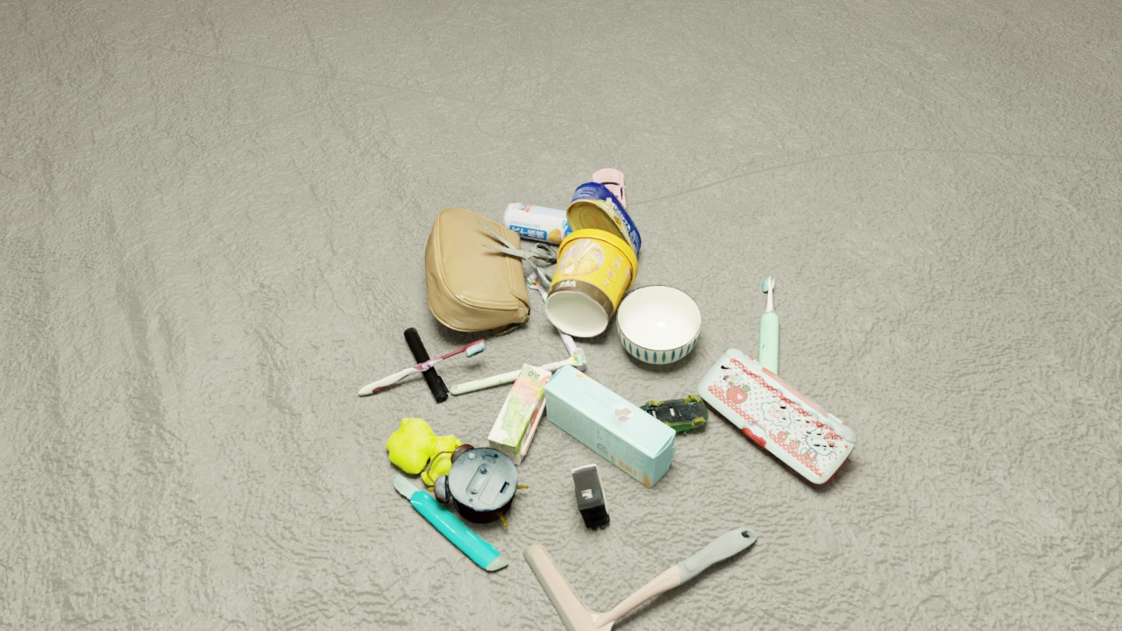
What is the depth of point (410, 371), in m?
1.09
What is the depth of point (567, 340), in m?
1.15
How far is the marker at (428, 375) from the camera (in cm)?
112.1
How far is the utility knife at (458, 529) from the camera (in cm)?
96.9
